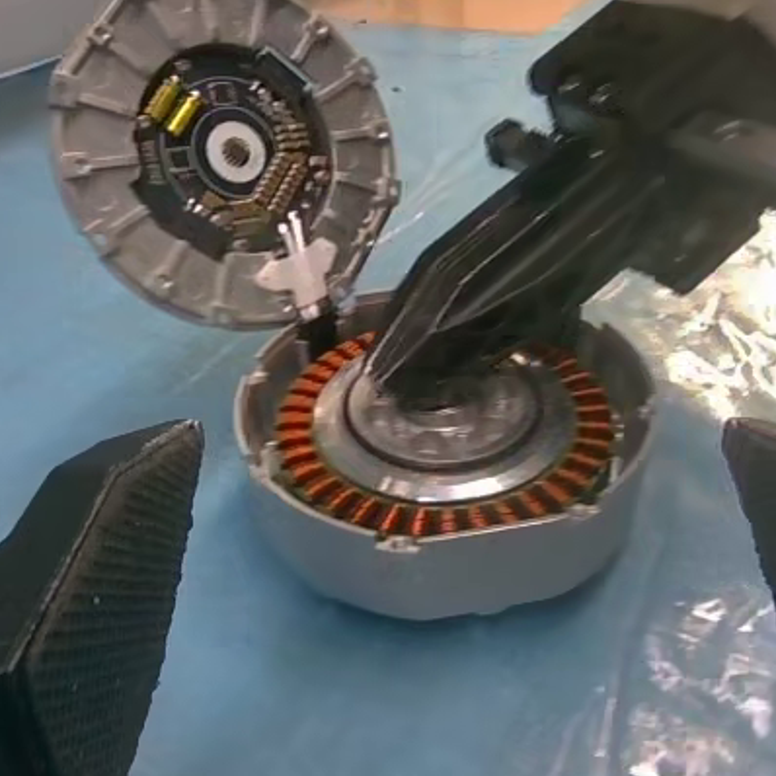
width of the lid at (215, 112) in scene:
3.0 inches.
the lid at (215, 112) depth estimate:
6.8 inches.
